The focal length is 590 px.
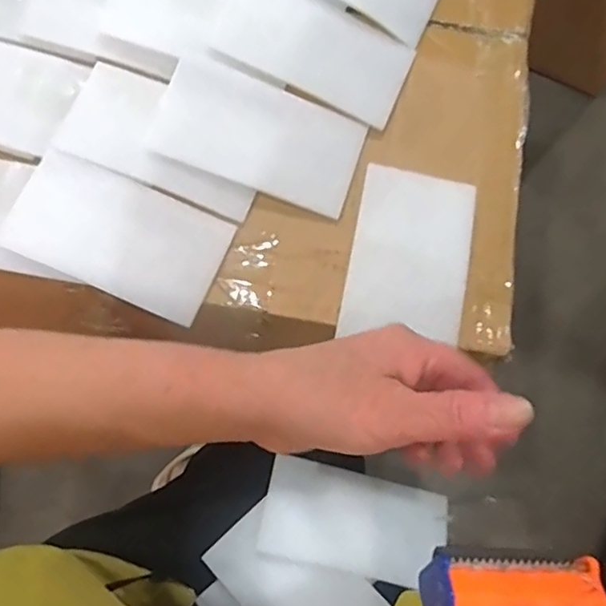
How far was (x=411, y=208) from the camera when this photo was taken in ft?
1.410

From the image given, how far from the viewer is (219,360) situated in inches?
9.95

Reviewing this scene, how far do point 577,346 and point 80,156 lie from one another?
33.90 inches

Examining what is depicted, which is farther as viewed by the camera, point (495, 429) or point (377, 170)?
point (377, 170)

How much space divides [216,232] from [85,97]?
137 mm

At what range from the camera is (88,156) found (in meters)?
0.411

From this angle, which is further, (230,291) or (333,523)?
(333,523)

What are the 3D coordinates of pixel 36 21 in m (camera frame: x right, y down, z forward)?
(-0.199, -0.210, 0.441)

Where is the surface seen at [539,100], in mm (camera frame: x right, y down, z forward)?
(440, -376, 1159)

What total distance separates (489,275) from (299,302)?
134mm

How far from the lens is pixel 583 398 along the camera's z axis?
0.986 metres

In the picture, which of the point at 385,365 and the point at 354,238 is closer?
the point at 385,365

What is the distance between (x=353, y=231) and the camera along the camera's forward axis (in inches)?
16.61

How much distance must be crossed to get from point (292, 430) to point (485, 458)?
10.4 centimetres

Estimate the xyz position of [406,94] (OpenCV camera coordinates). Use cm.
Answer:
(7.8, -15.8, 46.7)

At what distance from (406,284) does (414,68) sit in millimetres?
184

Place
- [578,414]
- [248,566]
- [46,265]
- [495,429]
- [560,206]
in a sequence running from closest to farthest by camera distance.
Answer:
[495,429] < [46,265] < [248,566] < [578,414] < [560,206]

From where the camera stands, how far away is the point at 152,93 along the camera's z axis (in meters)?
0.423

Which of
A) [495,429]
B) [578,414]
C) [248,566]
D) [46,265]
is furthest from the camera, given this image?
[578,414]

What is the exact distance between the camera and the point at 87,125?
413 millimetres

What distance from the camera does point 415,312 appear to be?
1.309 feet

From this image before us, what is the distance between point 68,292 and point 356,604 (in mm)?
302

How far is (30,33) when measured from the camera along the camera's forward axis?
1.453 feet
